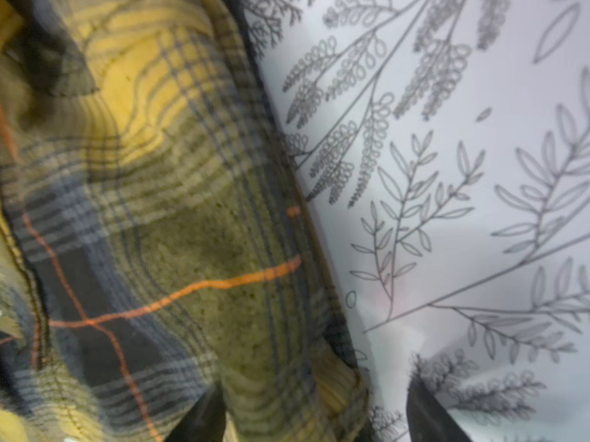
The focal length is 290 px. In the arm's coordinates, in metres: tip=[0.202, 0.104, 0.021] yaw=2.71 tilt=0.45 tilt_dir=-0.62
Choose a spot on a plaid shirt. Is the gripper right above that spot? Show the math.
Plaid shirt: pixel (112, 275)
Going straight down, the gripper lands at: (311, 399)
Gap right in the image ~ -0.053 m
Gap up in the image ~ 0.041 m
Image right, in the arm's axes = (cos(yaw), sin(yaw)) = (cos(2.71), sin(2.71)) = (-0.908, 0.418)
Image up, in the arm's axes = (-sin(yaw), cos(yaw)) = (-0.418, -0.908)
Move = gap right * image right + gap up * image up = -0.053 * (-0.908, 0.418) + 0.041 * (-0.418, -0.908) = (0.031, -0.059) m
New position = tip + move = (0.202, 0.104) + (0.031, -0.059) = (0.233, 0.045) m
Length of the move = sqrt(0.031**2 + (-0.059)**2) = 0.067 m
Lined up (within 0.02 m)? 0.067 >= 0.02, so no
